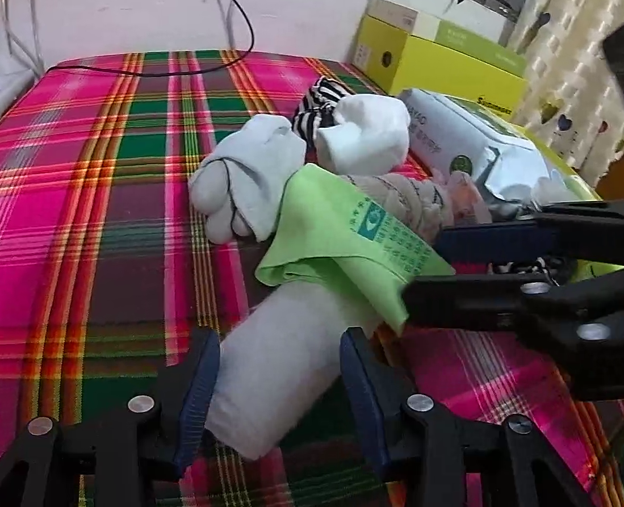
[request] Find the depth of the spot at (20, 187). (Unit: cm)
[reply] 17.3
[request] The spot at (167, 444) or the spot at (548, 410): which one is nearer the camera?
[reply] spot at (167, 444)
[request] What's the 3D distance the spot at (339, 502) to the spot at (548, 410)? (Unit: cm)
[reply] 13.2
